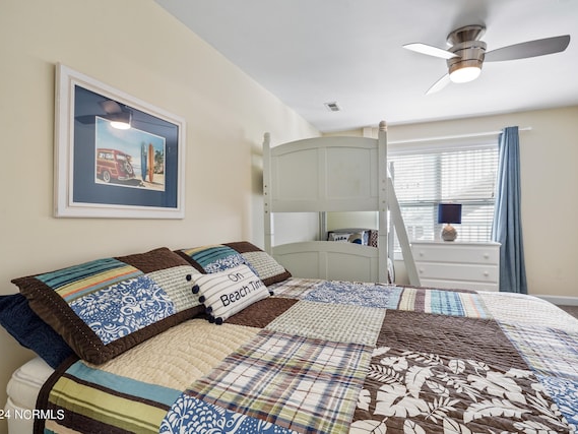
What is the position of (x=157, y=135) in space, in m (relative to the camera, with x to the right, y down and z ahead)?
(-0.76, -0.47, 1.74)

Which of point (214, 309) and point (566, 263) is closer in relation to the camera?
point (214, 309)

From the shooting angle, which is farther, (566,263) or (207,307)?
(566,263)

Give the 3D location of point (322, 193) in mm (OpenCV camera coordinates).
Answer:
(296, -203, 2544)

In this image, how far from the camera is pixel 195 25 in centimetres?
196

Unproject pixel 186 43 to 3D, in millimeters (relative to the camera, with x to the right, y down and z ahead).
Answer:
(-680, -1156, 1976)

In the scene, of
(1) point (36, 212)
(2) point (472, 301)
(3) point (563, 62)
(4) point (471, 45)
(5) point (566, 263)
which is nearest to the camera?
(1) point (36, 212)

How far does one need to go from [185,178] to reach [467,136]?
3.68 meters

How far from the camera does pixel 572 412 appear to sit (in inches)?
26.2

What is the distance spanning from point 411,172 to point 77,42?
13.0ft

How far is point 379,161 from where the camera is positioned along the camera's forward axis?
235 centimetres

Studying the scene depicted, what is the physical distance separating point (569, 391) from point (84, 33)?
87.4 inches

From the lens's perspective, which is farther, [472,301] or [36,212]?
[472,301]

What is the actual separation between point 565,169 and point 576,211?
1.74 ft

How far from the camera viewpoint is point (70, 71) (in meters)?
1.29

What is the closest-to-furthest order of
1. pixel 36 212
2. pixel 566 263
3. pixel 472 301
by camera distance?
1. pixel 36 212
2. pixel 472 301
3. pixel 566 263

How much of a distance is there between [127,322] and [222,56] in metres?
2.08

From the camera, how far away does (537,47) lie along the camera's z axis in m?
1.76

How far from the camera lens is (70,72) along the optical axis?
1295 millimetres

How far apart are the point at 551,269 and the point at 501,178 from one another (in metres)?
1.28

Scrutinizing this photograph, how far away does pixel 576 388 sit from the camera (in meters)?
0.75

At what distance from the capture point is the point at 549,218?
352 cm

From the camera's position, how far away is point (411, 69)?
97.7 inches
